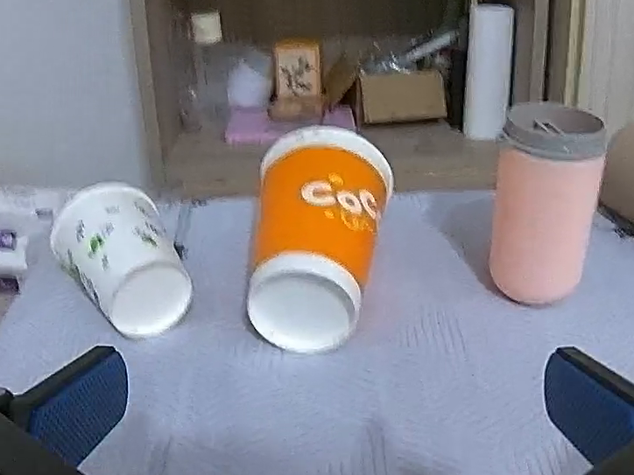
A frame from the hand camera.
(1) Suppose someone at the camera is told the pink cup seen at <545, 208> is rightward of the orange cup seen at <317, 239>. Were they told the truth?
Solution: yes
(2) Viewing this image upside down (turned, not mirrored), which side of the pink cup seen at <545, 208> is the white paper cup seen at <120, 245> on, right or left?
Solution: right
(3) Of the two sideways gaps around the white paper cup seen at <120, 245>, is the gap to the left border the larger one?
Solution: no
